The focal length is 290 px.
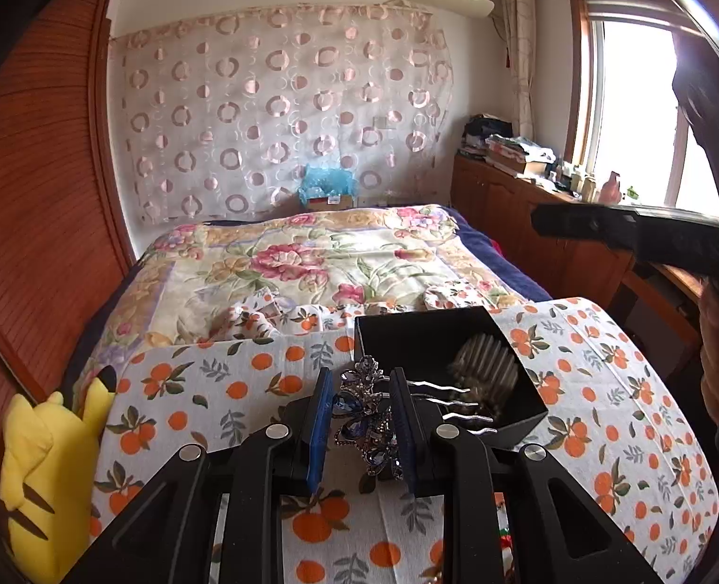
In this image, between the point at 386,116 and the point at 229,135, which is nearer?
the point at 229,135

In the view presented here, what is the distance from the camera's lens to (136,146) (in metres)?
1.320

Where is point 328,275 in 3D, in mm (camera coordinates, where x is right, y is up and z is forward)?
(-99, 52, 927)

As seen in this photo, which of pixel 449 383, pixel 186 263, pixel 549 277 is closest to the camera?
pixel 449 383

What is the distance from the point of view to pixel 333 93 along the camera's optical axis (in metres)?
1.558

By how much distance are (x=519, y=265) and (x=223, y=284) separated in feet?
5.138

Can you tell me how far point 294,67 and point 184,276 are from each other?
1457mm

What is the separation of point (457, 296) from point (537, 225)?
0.733 meters

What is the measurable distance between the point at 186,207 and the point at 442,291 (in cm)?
178.2

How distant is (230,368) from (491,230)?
1.874 m

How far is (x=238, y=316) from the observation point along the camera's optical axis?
0.643 m

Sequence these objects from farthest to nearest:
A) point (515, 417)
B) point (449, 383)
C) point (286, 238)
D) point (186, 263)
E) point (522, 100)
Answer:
point (522, 100), point (286, 238), point (186, 263), point (449, 383), point (515, 417)

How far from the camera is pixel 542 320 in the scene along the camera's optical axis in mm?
333

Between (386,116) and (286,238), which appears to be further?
(386,116)

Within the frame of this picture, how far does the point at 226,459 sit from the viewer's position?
0.209 feet

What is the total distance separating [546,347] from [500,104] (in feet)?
7.401

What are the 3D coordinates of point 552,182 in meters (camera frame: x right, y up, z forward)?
(1.095, 0.638, 1.307)

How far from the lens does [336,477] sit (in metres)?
0.184

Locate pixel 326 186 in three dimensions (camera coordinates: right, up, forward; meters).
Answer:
(-0.222, 0.704, 1.842)

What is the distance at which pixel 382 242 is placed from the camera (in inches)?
44.62

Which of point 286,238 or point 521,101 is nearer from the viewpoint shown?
point 286,238

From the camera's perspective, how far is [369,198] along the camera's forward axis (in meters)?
2.010

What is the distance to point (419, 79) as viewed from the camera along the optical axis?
157.0 centimetres
